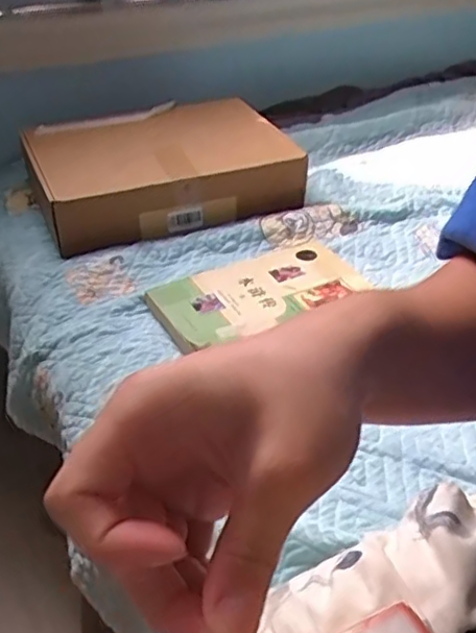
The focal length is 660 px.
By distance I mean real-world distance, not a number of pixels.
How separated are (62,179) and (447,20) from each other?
0.94 metres

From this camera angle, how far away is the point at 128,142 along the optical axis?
1.02 m

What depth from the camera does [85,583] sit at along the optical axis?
0.60 metres

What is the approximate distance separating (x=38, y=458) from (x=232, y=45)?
2.818 feet

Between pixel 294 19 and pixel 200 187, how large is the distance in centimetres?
60.0

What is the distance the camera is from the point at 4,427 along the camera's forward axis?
4.075ft

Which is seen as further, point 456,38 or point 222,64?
point 456,38

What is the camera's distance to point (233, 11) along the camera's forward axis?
1229mm

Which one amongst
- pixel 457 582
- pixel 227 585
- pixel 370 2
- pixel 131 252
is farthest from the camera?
pixel 370 2

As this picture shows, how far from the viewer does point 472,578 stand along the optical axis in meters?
0.36

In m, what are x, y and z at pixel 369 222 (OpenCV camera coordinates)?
(0.184, -0.131, 0.934)

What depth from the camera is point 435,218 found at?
95.3 centimetres

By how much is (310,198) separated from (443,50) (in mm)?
688

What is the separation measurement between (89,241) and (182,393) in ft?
2.18

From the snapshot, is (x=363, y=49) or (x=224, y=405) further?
(x=363, y=49)

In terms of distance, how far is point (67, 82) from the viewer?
3.539 ft

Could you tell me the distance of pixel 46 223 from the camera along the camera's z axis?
3.109 ft

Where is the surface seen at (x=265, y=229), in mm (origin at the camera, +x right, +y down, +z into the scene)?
(37, -117, 902)

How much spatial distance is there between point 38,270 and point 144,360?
0.24m

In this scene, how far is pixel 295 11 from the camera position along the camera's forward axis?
129.8cm

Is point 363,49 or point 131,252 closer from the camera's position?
point 131,252

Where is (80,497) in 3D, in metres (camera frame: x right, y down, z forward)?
(-0.049, 0.057, 0.203)

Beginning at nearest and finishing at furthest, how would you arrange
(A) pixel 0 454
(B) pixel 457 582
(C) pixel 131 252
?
(B) pixel 457 582
(C) pixel 131 252
(A) pixel 0 454
